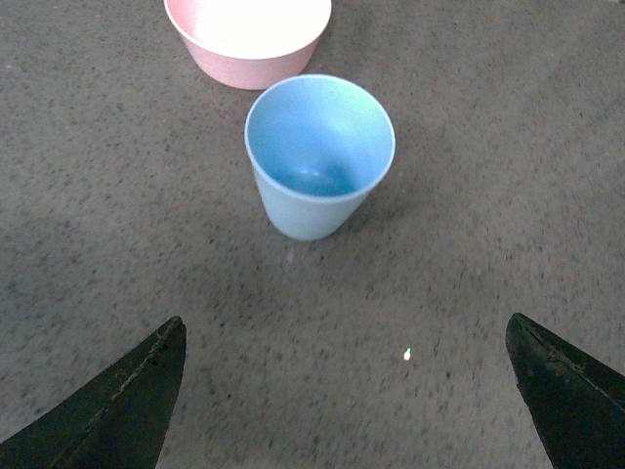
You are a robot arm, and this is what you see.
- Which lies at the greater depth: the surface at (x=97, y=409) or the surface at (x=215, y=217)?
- the surface at (x=215, y=217)
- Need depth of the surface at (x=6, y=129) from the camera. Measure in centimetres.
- 27.0 centimetres
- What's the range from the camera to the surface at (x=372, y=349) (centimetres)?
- 24.0 centimetres
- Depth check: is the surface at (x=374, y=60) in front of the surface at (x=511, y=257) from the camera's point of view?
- nope
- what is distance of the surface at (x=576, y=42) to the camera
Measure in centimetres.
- 39.2 centimetres
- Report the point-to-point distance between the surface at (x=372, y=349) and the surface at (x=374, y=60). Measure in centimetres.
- 25.0 centimetres
